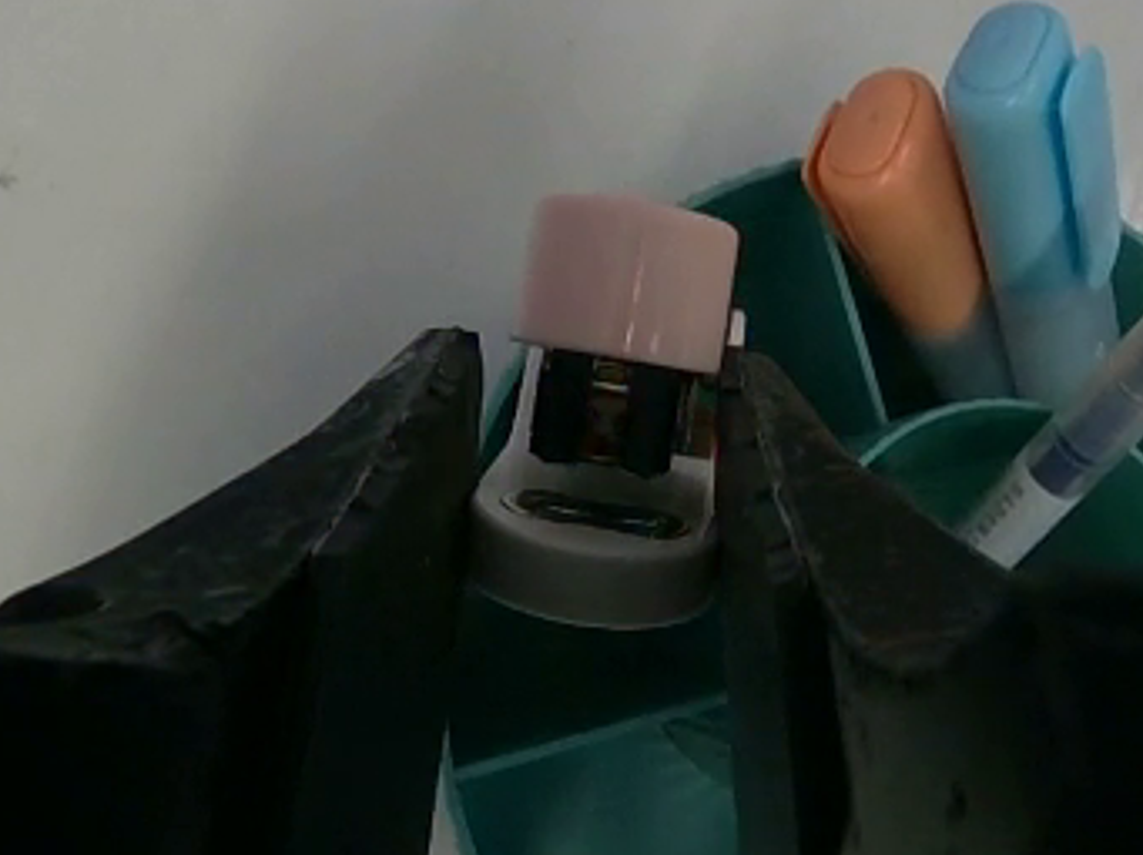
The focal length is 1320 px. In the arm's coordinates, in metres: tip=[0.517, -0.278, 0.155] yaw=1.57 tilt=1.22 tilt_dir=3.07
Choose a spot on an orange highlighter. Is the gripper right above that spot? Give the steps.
Orange highlighter: at (883, 169)
Going straight down, the gripper lands at: (593, 380)
Gap right in the image ~ 0.042 m
Gap up in the image ~ 0.035 m
Image right, in the arm's axes = (cos(yaw), sin(yaw)) = (cos(1.57), sin(1.57)) = (0.001, 1.000)
Image up, in the arm's axes = (-sin(yaw), cos(yaw)) = (-1.000, 0.001)
Move = gap right * image right + gap up * image up = 0.042 * (0.001, 1.000) + 0.035 * (-1.000, 0.001) = (-0.035, 0.042) m
Target = tip + move = (0.517, -0.278) + (-0.035, 0.042) = (0.482, -0.236) m
Length of the move = sqrt((-0.035)**2 + 0.042**2) = 0.055 m
Lined up (within 0.02 m)? 0.055 >= 0.02, so no
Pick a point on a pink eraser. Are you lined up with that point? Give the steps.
Pink eraser: at (628, 273)
Going straight down, the gripper lands at: (593, 380)
Gap right in the image ~ 0.000 m
Gap up in the image ~ 0.007 m
Image right, in the arm's axes = (cos(yaw), sin(yaw)) = (cos(1.57), sin(1.57)) = (0.001, 1.000)
Image up, in the arm's axes = (-sin(yaw), cos(yaw)) = (-1.000, 0.001)
Move = gap right * image right + gap up * image up = 0.000 * (0.001, 1.000) + 0.007 * (-1.000, 0.001) = (-0.007, 0.000) m
Target = tip + move = (0.517, -0.278) + (-0.007, 0.000) = (0.510, -0.278) m
Length of the move = sqrt((-0.007)**2 + 0.000**2) = 0.007 m
Lined up (within 0.02 m)? 0.007 < 0.02, so yes
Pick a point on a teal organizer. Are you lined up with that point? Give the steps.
Teal organizer: at (591, 799)
Going straight down, the gripper lands at: (593, 380)
Gap right in the image ~ 0.007 m
Gap up in the image ~ -0.047 m
Image right, in the arm's axes = (cos(yaw), sin(yaw)) = (cos(1.57), sin(1.57)) = (0.001, 1.000)
Image up, in the arm's axes = (-sin(yaw), cos(yaw)) = (-1.000, 0.001)
Move = gap right * image right + gap up * image up = 0.007 * (0.001, 1.000) + (-0.047) * (-1.000, 0.001) = (0.047, 0.007) m
Target = tip + move = (0.517, -0.278) + (0.047, 0.007) = (0.564, -0.271) m
Length of the move = sqrt(0.047**2 + 0.007**2) = 0.048 m
Lined up (within 0.02 m)? 0.048 >= 0.02, so no
